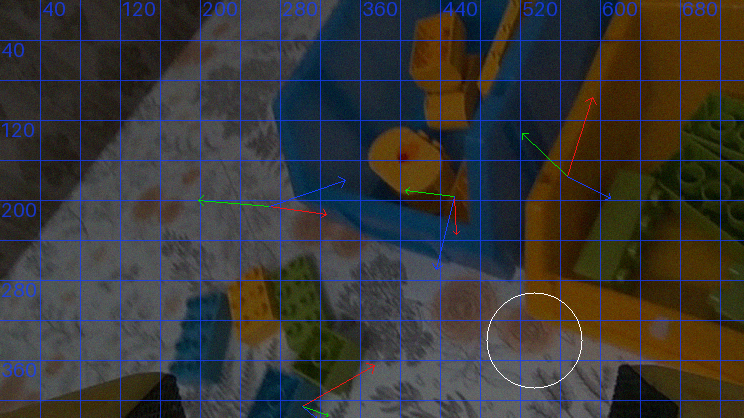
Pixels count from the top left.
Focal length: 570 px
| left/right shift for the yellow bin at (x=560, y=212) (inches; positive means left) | -3 |
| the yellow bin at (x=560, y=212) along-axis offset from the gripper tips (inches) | 7 |
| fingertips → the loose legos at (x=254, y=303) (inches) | 13 |
